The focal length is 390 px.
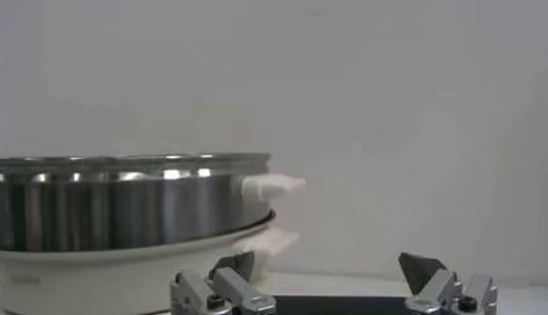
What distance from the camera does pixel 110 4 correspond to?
794mm

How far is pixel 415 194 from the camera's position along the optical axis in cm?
62.0

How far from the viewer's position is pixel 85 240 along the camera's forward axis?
0.291 metres

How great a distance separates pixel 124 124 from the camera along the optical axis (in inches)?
31.25

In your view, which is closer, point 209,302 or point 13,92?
point 209,302

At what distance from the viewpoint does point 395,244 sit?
25.02 inches

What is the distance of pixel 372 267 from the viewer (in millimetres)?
653

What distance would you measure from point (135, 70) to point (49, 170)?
527mm

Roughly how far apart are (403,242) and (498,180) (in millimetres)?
182

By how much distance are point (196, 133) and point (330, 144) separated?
0.255m

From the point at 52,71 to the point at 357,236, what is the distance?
0.704 metres

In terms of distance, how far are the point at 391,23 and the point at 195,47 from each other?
1.163ft

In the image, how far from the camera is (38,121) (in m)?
0.866

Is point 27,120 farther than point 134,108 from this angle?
Yes

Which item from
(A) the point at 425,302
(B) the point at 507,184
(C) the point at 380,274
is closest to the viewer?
(A) the point at 425,302

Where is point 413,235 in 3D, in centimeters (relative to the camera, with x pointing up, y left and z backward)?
(-13.1, -23.7, -62.5)

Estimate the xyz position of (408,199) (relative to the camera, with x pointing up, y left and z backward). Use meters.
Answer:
(-0.070, -0.225, -0.624)

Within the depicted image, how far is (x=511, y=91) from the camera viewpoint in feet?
1.864

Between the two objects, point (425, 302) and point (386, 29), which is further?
point (386, 29)

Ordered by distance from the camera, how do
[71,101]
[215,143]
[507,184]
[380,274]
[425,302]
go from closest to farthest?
[425,302]
[507,184]
[380,274]
[215,143]
[71,101]

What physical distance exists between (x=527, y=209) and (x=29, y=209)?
2.116 feet

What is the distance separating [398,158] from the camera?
0.618m

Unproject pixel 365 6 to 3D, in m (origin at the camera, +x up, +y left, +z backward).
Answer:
(0.246, -0.150, -0.627)
